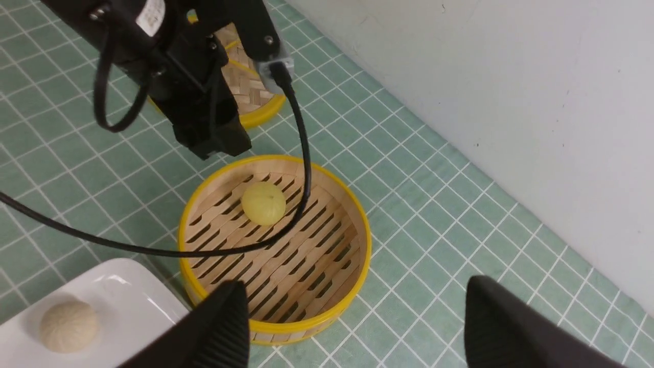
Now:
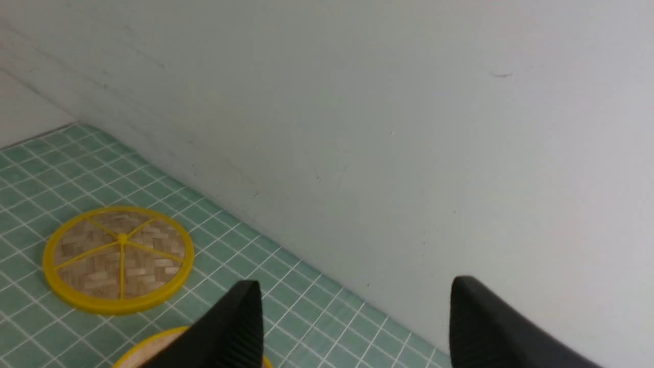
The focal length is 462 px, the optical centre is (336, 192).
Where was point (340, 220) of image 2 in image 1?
[462, 62]
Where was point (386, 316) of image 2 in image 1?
[492, 180]
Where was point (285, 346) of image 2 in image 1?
[378, 193]
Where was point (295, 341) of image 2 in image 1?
[388, 189]
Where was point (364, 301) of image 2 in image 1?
[468, 161]
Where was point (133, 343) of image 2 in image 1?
[224, 164]
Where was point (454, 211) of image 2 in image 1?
[622, 66]
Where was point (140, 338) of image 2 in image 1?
[232, 160]
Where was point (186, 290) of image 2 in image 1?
[280, 118]
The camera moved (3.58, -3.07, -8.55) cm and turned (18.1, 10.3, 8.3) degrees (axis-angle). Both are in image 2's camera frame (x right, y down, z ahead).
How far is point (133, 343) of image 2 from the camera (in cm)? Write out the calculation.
Same point in image 1: (224, 164)
Lens distortion: small
With the camera's turn undone = (224, 164) rotated by (-18.1, -10.3, -8.3) degrees = (132, 341)
Parallax in y = 341 - 343 = -2 px, too small to triangulate
Estimated depth: about 67.7 cm
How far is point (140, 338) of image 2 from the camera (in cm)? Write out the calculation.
Same point in image 1: (232, 160)
Lens distortion: small
With the camera's turn undone = (232, 160) rotated by (-18.1, -10.3, -8.3) degrees = (141, 335)
Parallax in y = 335 - 338 = -3 px, too small to triangulate
Estimated depth: about 68.6 cm
